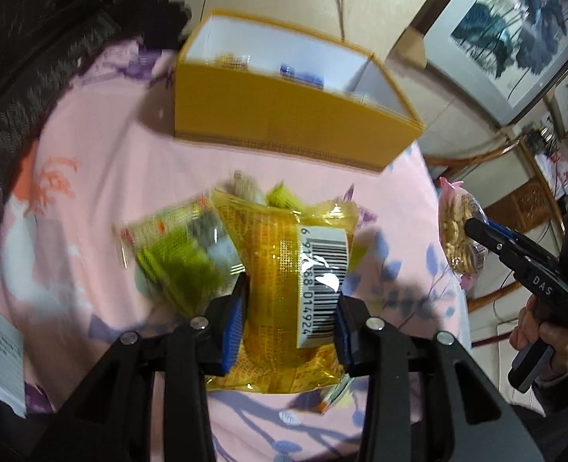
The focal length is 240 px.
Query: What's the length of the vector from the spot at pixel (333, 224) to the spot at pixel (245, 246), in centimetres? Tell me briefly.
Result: The spot at pixel (333, 224) and the spot at pixel (245, 246) are 4.1 cm apart.
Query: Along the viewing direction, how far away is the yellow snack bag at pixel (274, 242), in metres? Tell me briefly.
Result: Measured from the camera, the yellow snack bag at pixel (274, 242) is 0.098 m away.
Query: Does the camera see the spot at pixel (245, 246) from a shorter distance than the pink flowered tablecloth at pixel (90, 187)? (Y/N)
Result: Y.
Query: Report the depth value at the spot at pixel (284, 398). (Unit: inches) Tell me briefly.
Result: The spot at pixel (284, 398) is at a depth of 8.0 in.
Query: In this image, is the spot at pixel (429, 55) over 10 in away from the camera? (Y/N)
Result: Y.
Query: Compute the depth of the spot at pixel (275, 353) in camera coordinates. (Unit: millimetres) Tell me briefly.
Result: The spot at pixel (275, 353) has a depth from the camera of 91 mm.
